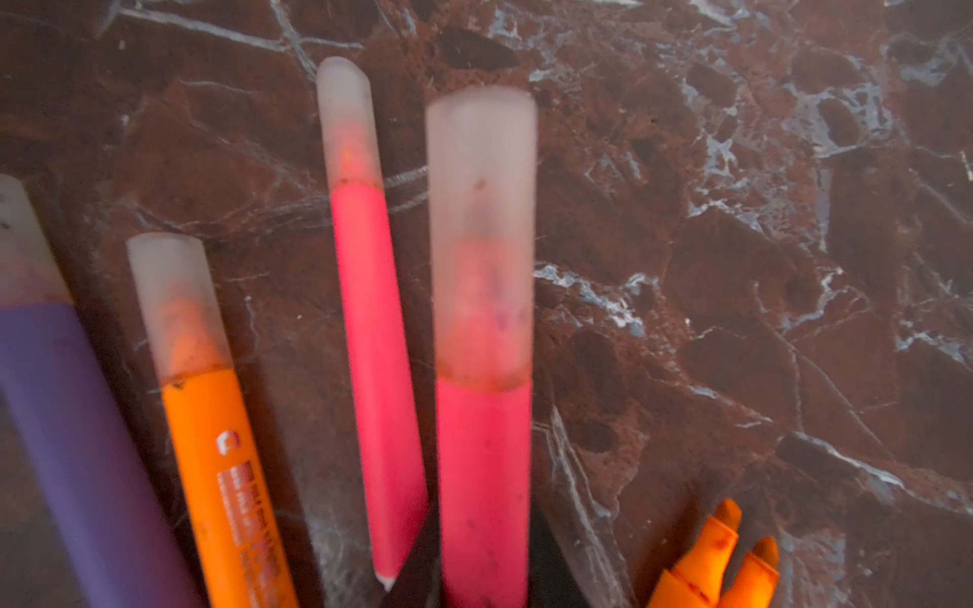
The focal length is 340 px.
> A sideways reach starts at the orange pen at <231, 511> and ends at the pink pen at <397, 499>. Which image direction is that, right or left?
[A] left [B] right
[B] right
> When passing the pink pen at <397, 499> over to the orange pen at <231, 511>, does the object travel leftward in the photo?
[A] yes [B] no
[A] yes
